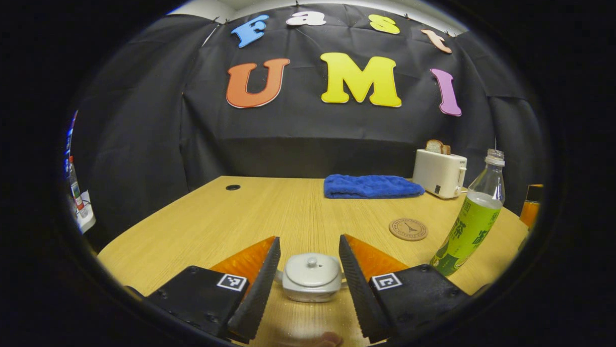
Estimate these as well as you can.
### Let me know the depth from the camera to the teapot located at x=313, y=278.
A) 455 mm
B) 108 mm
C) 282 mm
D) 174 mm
B

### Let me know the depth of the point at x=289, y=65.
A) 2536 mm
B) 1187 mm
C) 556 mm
C

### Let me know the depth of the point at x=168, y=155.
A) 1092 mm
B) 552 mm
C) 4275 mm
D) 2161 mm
B

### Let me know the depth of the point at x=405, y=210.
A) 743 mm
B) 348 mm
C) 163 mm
B

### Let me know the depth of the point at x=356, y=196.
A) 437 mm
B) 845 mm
A

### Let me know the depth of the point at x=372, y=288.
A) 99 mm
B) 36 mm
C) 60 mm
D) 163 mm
C

